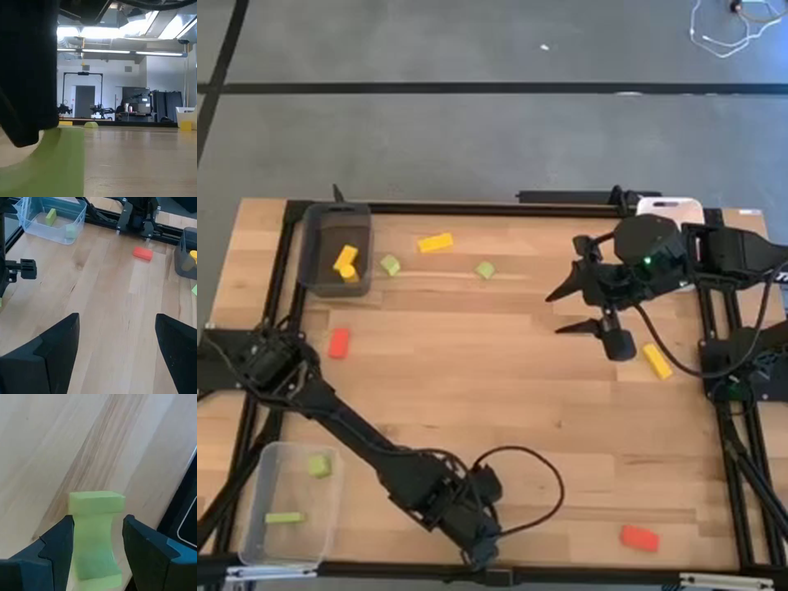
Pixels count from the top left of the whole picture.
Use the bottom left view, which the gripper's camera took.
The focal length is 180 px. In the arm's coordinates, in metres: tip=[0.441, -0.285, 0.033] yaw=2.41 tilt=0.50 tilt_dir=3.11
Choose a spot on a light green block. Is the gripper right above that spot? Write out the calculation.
Light green block: pixel (94, 535)
Spot straight below the gripper: (92, 524)
Gap right in the picture ≈ 0.002 m
Gap up in the picture ≈ -0.008 m
Picture right, in the arm's axes = (cos(yaw), sin(yaw)) = (cos(2.41), sin(2.41)) = (-0.744, 0.668)
Picture up, in the arm's axes = (-sin(yaw), cos(yaw)) = (-0.668, -0.744)
Move = gap right × picture right + gap up × picture up = 0.002 × (-0.744, 0.668) + (-0.008) × (-0.668, -0.744) = (0.004, 0.007) m
Target = tip + move = (0.441, -0.285) + (0.004, 0.007) = (0.445, -0.278) m
Distance to move = √(0.004² + 0.007²) = 0.008 m
Lined up (within 0.02 m)? 0.008 < 0.02, so yes
